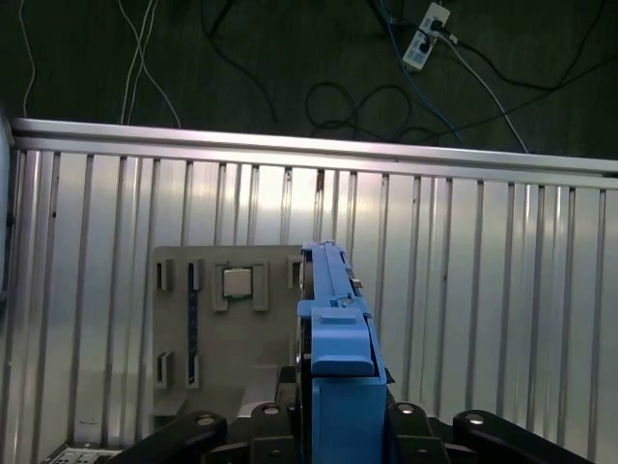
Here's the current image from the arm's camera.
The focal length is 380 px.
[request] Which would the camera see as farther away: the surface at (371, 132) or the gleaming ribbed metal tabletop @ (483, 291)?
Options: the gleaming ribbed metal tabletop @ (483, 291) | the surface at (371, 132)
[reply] the surface at (371, 132)
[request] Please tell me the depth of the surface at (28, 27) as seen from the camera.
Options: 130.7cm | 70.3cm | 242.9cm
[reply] 130.7cm
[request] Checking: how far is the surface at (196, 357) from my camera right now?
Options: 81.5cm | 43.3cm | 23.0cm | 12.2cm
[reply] 43.3cm
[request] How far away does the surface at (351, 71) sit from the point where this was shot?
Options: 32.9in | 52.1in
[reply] 52.1in
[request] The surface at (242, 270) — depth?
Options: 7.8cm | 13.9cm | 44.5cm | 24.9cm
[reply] 44.5cm
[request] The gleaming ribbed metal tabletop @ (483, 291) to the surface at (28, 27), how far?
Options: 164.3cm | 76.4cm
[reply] 164.3cm
